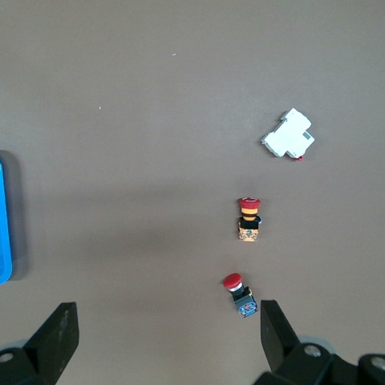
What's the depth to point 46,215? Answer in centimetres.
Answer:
Measured from the camera, point 46,215 is 60.8 centimetres away.
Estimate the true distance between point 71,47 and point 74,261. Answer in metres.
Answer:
The Euclidean distance from point 71,47 to point 74,261 measures 0.407 metres.
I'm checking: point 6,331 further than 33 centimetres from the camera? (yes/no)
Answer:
yes
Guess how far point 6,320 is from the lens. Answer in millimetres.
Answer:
The distance from the camera to point 6,320 is 645 millimetres.
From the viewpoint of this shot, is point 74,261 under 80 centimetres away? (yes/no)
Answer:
yes
